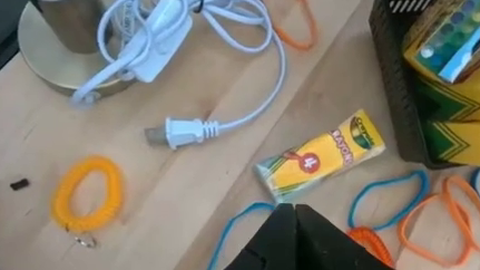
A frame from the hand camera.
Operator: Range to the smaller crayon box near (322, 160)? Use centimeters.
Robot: 26.6 cm
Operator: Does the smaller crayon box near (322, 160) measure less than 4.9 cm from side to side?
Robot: Yes
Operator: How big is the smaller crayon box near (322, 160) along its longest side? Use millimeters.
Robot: 94 mm
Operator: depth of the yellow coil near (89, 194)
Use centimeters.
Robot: 26.0 cm
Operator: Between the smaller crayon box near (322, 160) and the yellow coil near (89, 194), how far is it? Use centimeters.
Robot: 17.1 cm
